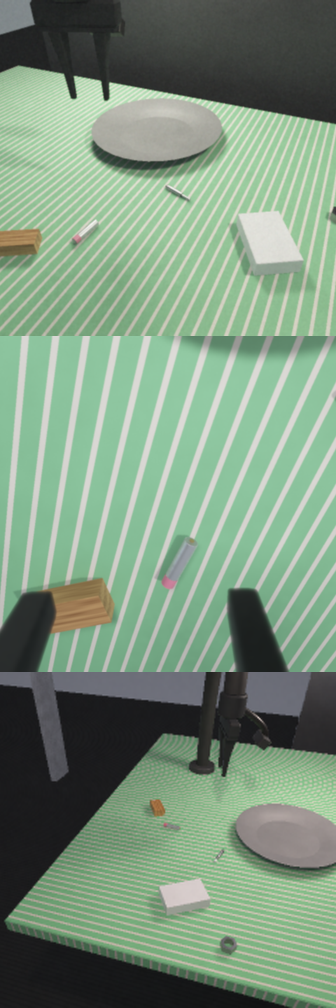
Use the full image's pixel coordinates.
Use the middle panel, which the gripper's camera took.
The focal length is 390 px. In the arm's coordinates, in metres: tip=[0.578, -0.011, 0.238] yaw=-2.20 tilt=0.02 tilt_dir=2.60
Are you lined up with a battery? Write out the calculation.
Battery: at (179, 563)
Going straight down, the gripper lands at: (160, 410)
Offset right in the image ≈ 0.010 m
Offset up in the image ≈ -0.109 m
Image right, in the arm's axes = (cos(yaw), sin(yaw)) = (cos(-2.20), sin(-2.20)) = (-0.589, -0.808)
Image up, in the arm's axes = (-sin(yaw), cos(yaw)) = (0.808, -0.589)
Move = offset right * image right + offset up * image up = 0.010 * (-0.589, -0.808) + (-0.109) * (0.808, -0.589) = (-0.094, 0.056) m
New position = tip + move = (0.578, -0.011) + (-0.094, 0.056) = (0.484, 0.045) m
Distance to move = sqrt((-0.094)^2 + 0.056^2) = 0.109 m
Lined up (within 0.02 m)? 0.109 >= 0.02, so no
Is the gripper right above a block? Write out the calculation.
Block: at (82, 605)
Going straight down, the gripper lands at: (160, 410)
Offset right in the image ≈ -0.064 m
Offset up in the image ≈ -0.140 m
Image right, in the arm's axes = (cos(yaw), sin(yaw)) = (cos(-2.20), sin(-2.20)) = (-0.589, -0.808)
Image up, in the arm's axes = (-sin(yaw), cos(yaw)) = (0.808, -0.589)
Move = offset right * image right + offset up * image up = -0.064 * (-0.589, -0.808) + (-0.140) * (0.808, -0.589) = (-0.075, 0.134) m
New position = tip + move = (0.578, -0.011) + (-0.075, 0.134) = (0.503, 0.123) m
Distance to move = sqrt((-0.075)^2 + 0.134^2) = 0.154 m
Lined up (within 0.02 m)? 0.154 >= 0.02, so no
